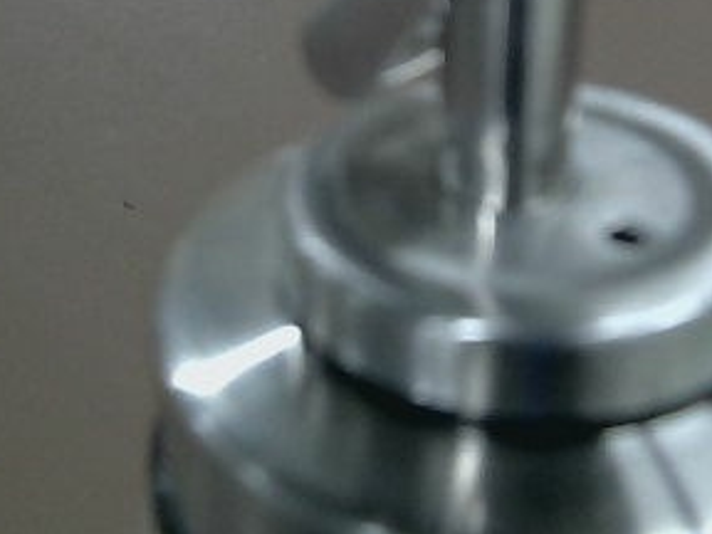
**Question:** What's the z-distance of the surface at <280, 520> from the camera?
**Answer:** ~166mm

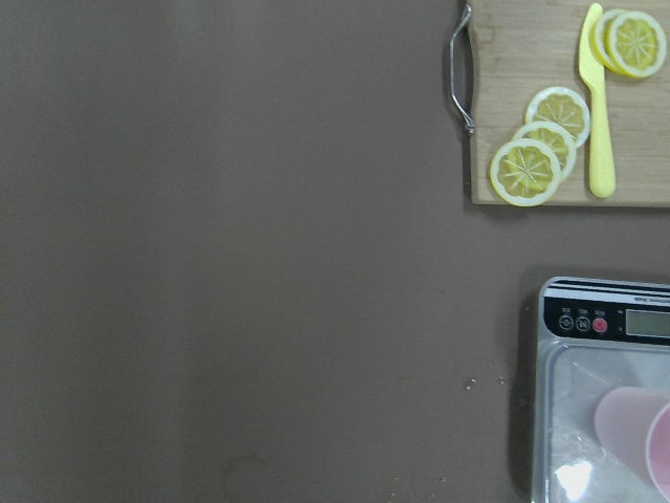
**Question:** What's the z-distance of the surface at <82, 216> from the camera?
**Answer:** ~426mm

